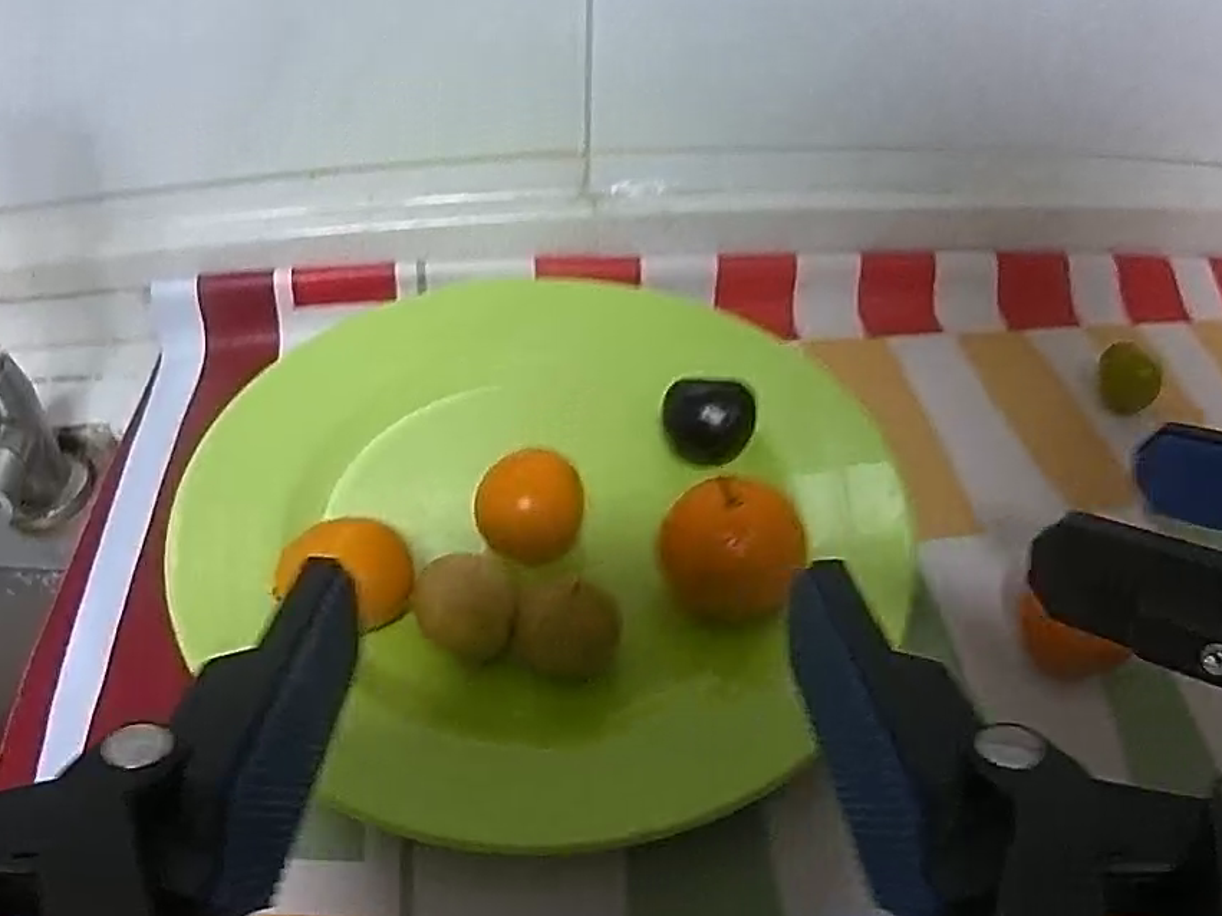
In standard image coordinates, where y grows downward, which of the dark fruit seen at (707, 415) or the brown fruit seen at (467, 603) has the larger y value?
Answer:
the brown fruit
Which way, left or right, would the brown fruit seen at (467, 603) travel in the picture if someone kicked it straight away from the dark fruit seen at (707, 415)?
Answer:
left
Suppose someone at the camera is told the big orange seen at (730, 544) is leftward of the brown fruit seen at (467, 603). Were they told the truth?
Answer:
no
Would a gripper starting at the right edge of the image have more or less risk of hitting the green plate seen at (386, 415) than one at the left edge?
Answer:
less
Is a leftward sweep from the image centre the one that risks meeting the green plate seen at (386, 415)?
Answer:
yes
